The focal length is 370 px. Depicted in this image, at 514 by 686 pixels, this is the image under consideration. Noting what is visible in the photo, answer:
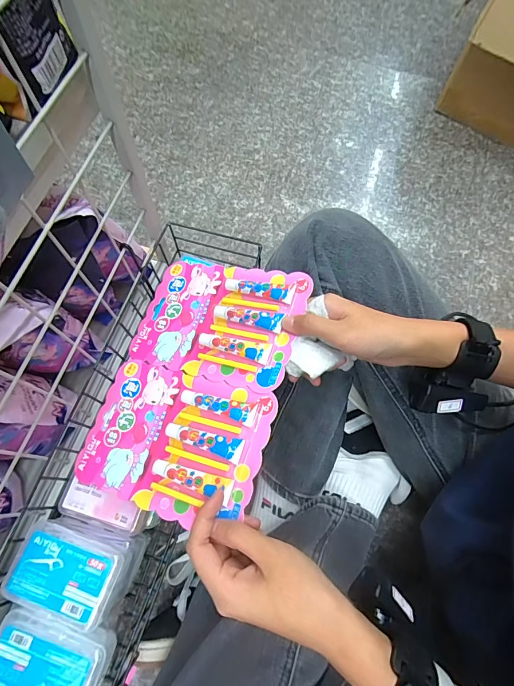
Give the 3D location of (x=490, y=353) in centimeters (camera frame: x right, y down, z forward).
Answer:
(20.6, 0.9, 32.7)

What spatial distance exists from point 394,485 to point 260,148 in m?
0.683

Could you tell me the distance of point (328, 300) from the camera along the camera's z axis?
34.9 centimetres

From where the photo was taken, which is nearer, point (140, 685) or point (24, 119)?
point (24, 119)

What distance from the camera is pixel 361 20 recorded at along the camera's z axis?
93.0 centimetres

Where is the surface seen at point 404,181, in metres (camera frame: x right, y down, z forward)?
(0.300, -0.327, 0.754)

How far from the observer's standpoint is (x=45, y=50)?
0.708ft

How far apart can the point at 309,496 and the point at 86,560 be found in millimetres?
255

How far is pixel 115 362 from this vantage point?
41.7 centimetres

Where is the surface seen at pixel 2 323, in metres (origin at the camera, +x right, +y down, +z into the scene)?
(-0.179, -0.013, 0.260)

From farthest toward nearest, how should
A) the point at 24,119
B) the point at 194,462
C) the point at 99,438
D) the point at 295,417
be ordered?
the point at 295,417 → the point at 99,438 → the point at 194,462 → the point at 24,119

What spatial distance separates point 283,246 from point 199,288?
11.6 cm

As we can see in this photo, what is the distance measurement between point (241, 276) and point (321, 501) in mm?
268

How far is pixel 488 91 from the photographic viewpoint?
690 millimetres

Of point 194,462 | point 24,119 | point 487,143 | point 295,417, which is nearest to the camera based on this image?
point 24,119

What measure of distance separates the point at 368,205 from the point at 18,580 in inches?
29.86

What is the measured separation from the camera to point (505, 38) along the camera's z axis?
581 mm

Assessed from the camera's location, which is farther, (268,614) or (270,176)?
(270,176)

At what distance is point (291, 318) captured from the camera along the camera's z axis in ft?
1.132

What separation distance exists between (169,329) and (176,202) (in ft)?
1.360

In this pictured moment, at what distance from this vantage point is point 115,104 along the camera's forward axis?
28.2 centimetres

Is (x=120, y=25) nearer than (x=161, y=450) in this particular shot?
No

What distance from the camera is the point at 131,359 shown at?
0.402m
